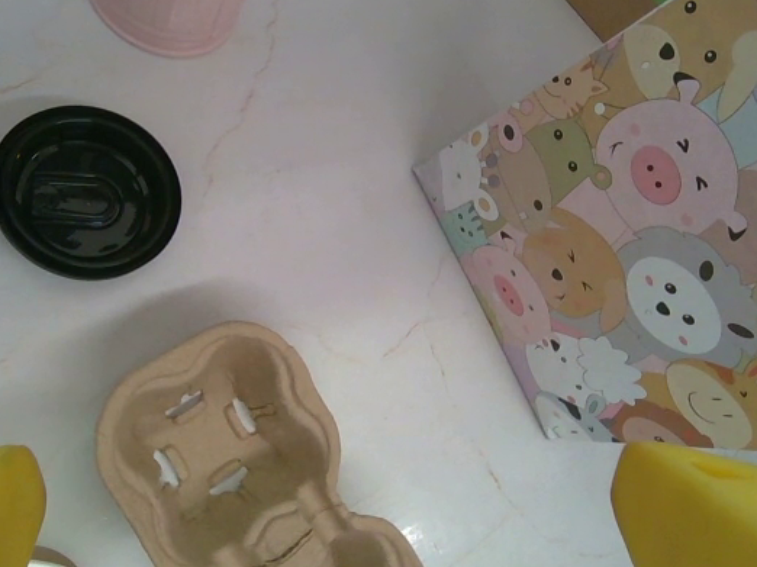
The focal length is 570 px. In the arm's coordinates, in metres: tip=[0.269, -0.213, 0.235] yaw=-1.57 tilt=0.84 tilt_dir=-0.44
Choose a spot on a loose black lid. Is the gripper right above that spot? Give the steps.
Loose black lid: at (84, 190)
Where the gripper would land: (144, 447)
Offset right in the picture ≈ -0.039 m
Offset up in the picture ≈ 0.127 m
Picture right, in the arm's axes = (cos(yaw), sin(yaw)) = (cos(-1.57), sin(-1.57)) = (0.001, -1.000)
Picture up, in the arm's axes = (-sin(yaw), cos(yaw)) = (1.000, 0.001)
Move = offset right × picture right + offset up × picture up = -0.039 × (0.001, -1.000) + 0.127 × (1.000, 0.001) = (0.127, 0.039) m
Goal = tip + move = (0.269, -0.213) + (0.127, 0.039) = (0.396, -0.174) m
Length of the move = √(0.127² + 0.039²) = 0.133 m
Lined up (within 0.02 m)? 0.133 ≥ 0.02, so no
